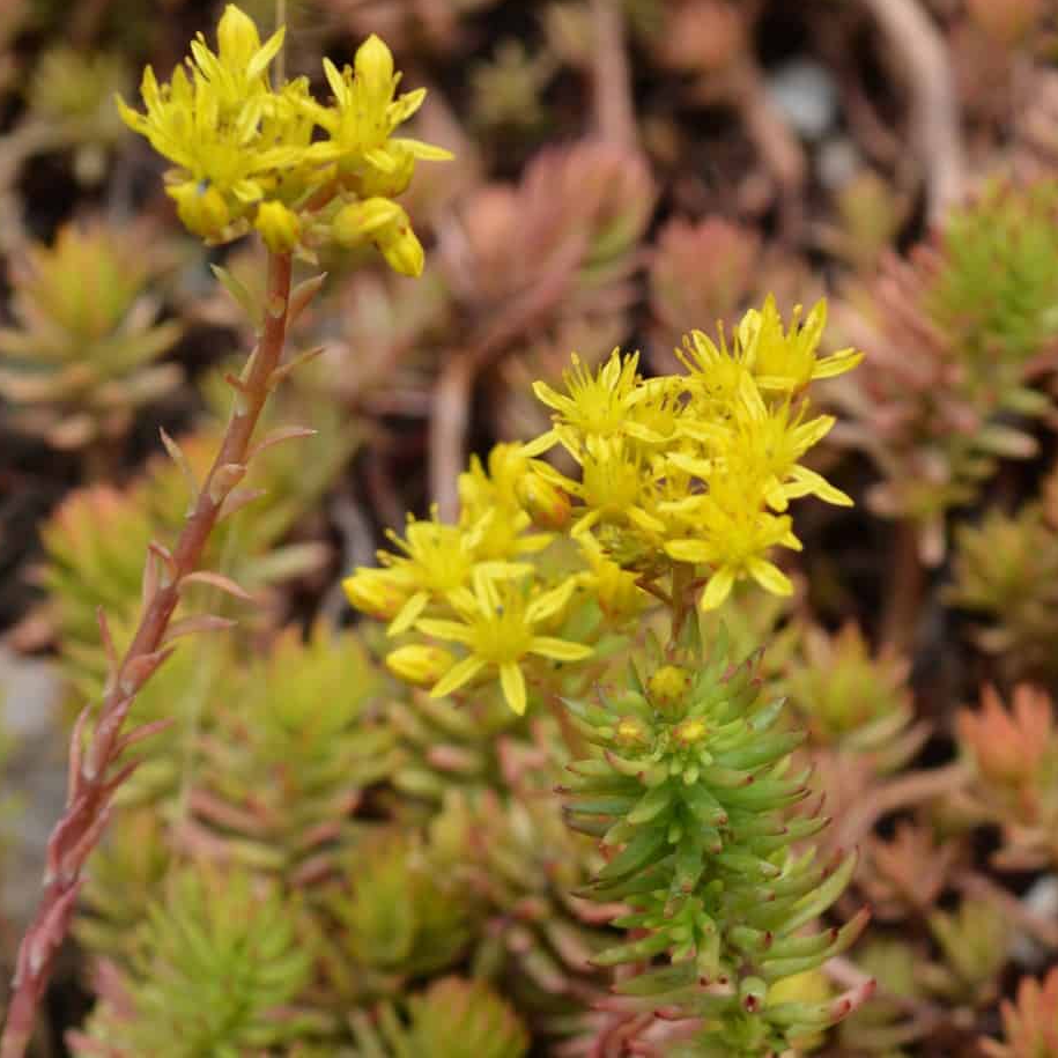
Operator: I'd like the distance from the camera to the yellow flower cluster at column 615, row 508. Use centimeters.
Robot: 17.5 centimetres
Operator: Which is at a greater distance from the camera, the rosette of leaves at column 961, row 350 or the stonecrop plant at column 678, row 693?
Robot: the rosette of leaves
Operator: Tell me the distance between the surface at column 659, row 394 and the rosette of leaves at column 961, row 350. Use centimeters.
Robot: 8.6 centimetres
